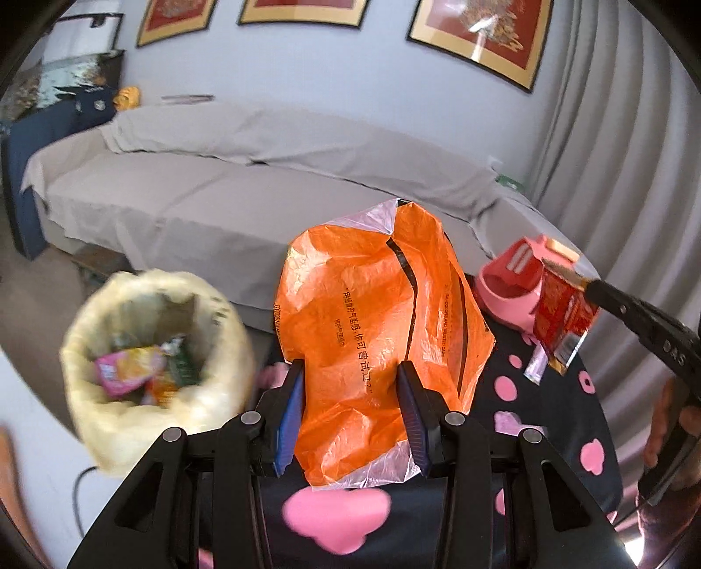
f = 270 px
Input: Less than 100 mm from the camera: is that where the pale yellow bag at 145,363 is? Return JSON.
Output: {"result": false}
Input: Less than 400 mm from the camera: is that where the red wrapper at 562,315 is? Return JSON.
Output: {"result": true}
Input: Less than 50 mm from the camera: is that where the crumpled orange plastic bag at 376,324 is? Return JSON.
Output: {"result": false}
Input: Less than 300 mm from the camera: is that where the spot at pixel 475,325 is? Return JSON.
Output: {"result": true}
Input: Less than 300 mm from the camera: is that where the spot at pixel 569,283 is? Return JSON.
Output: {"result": true}
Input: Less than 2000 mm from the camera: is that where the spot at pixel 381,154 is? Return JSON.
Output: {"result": true}
